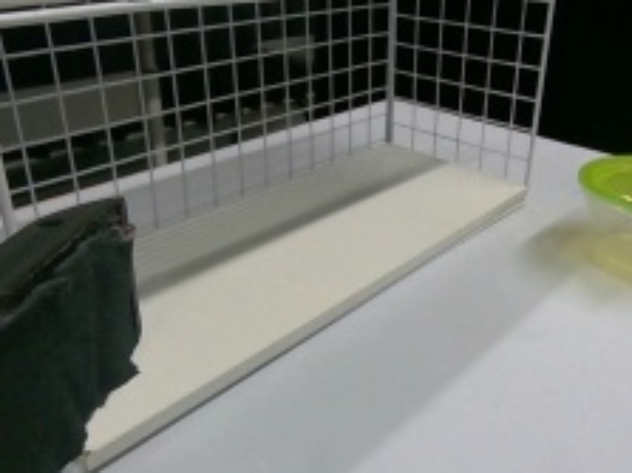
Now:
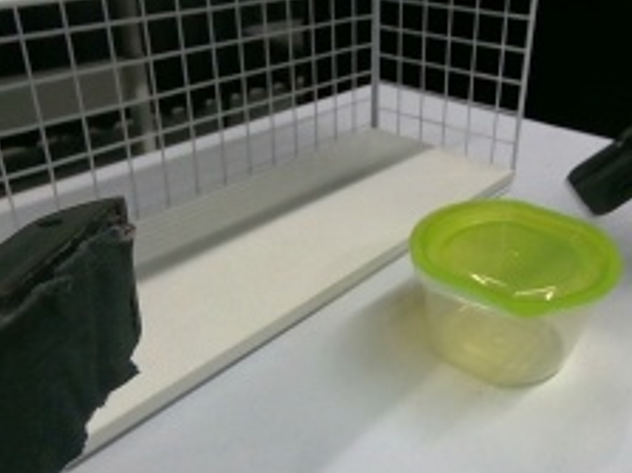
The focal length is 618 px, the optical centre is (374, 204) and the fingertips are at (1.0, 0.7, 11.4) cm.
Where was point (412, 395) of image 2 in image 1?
[429, 406]
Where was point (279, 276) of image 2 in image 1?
[297, 287]
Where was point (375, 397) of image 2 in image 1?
[393, 408]
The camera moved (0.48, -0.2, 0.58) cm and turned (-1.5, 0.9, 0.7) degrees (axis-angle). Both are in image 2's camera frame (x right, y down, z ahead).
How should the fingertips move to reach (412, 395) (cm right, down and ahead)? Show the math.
In image 1: (429, 406)
Lens distortion: small
With the camera's turn undone = (429, 406) rotated by (1.5, -0.9, -0.7) degrees = (421, 387)
Shift in x = 421 - 412 = 9 px, too small to triangulate
Estimated depth: about 30.2 cm
Right of the camera = (x - centre x) * depth / focal length = (412 - 374) * 30.2 / 618 = 1.9 cm
Down from the camera = (y - centre y) * depth / focal length = (395 - 204) * 30.2 / 618 = 9.3 cm
From the fingertips = (right, down, depth) - fingertips = (1.9, 9.3, 30.2) - (1.0, 0.7, 11.4) = (0.9, 8.6, 18.8) cm
Is that point where the fingertips would close? no
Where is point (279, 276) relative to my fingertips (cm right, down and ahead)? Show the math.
In image 1: (297, 287)
Lens distortion: small
With the camera's turn undone = (297, 287) rotated by (1.5, -0.9, -0.7) degrees = (288, 272)
Shift in x = 288 - 279 = 9 px, too small to triangulate
Estimated depth: about 36.8 cm
Right of the camera = (x - centre x) * depth / focal length = (279 - 374) * 36.8 / 618 = -5.7 cm
Down from the camera = (y - centre y) * depth / focal length = (276 - 204) * 36.8 / 618 = 4.3 cm
From the fingertips = (right, down, depth) - fingertips = (-5.7, 4.3, 36.8) - (1.0, 0.7, 11.4) = (-6.7, 3.6, 25.4) cm
Is that point where the fingertips would close? no
